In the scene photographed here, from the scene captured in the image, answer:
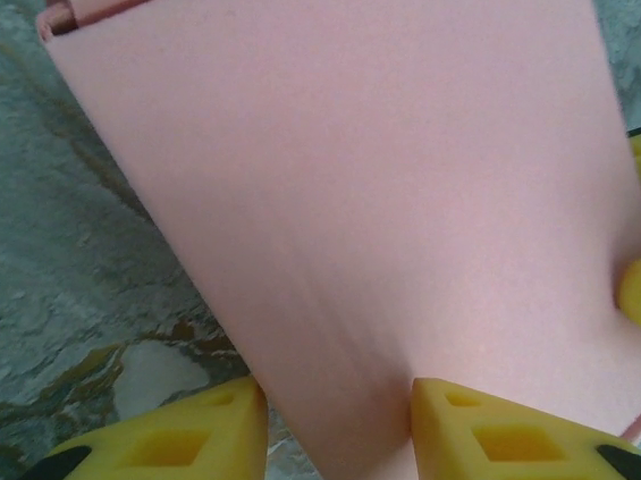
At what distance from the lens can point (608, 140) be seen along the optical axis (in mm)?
110

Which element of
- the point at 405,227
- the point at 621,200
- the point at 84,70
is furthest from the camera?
the point at 621,200

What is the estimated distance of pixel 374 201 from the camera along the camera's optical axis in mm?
86

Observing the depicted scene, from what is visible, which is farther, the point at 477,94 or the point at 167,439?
the point at 477,94

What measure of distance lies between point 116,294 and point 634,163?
0.135 metres

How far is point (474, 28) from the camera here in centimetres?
9.2

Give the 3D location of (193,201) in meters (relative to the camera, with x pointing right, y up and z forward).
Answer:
(-0.021, 0.006, 0.073)

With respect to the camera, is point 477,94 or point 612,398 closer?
point 477,94

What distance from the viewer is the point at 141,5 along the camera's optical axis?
0.069 meters

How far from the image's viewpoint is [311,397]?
8.3 cm

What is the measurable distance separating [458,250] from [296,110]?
4.5cm

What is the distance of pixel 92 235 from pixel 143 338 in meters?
0.026

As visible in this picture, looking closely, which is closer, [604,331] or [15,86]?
[15,86]

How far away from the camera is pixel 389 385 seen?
3.54 inches

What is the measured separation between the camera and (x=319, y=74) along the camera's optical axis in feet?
0.263

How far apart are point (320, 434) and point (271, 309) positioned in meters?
0.027

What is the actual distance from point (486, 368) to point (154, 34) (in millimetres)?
93

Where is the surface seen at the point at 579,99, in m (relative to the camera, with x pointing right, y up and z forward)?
(0.063, 0.034, 0.105)

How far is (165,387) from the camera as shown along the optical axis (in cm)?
10.7

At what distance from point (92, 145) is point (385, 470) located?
0.311ft

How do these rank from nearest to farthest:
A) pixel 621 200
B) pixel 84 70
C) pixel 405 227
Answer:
pixel 84 70
pixel 405 227
pixel 621 200

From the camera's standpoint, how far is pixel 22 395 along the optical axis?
9.1 centimetres

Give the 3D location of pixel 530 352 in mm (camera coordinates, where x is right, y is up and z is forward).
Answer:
(50, -27, 104)
